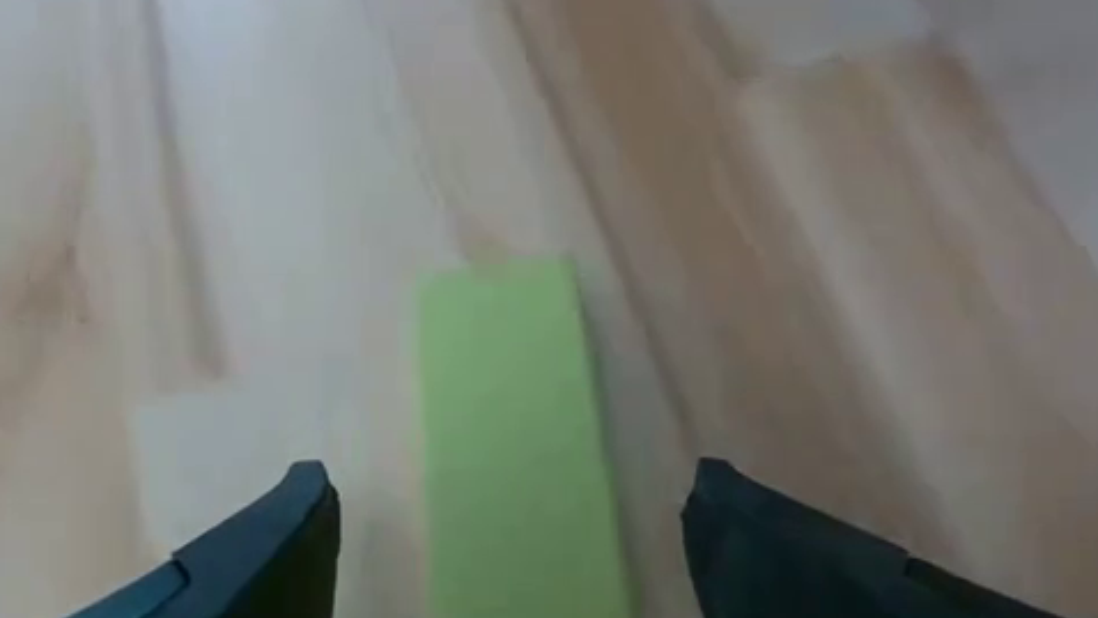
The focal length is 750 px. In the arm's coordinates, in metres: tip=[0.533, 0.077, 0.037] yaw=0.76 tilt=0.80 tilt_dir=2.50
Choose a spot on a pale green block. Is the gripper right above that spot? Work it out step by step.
Pale green block: pixel (529, 580)
Spot straight below the gripper: (519, 530)
Offset right in the picture ~ 0.001 m
Offset up in the picture ~ -0.008 m
Picture right, in the arm's axes = (cos(yaw), sin(yaw)) = (cos(0.76), sin(0.76)) = (0.725, 0.689)
Picture up, in the arm's axes = (-sin(yaw), cos(yaw)) = (-0.689, 0.725)
Move = offset right * picture right + offset up * picture up = 0.001 * (0.725, 0.689) + (-0.008) * (-0.689, 0.725) = (0.006, -0.005) m
Goal = tip + move = (0.533, 0.077) + (0.006, -0.005) = (0.539, 0.072) m
Length of the move = sqrt(0.006**2 + (-0.005)**2) = 0.008 m
Lined up (within 0.02 m)? 0.008 < 0.02, so yes
